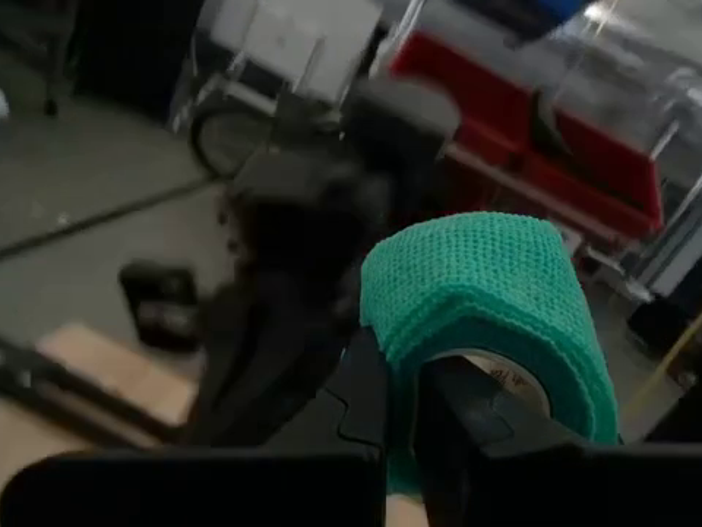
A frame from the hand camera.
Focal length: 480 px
### Quick one: depth of the spot at pixel (87, 226)? Reply in plain English.
Around 8.3 feet.

### Quick one: depth of the spot at pixel (32, 393)? Reply in plain English.
Around 2.1 feet.

### Quick one: depth of the spot at pixel (154, 142)? Reply in plain English.
Around 13.5 feet.

### Quick one: depth of the spot at pixel (600, 87)? Reply in plain English.
Around 11.7 feet.

### Quick one: depth of the spot at pixel (359, 145)? Reply in plain English.
Around 0.8 feet.

### Quick one: depth of the spot at pixel (325, 346)? Reply in plain English.
Around 0.6 feet.

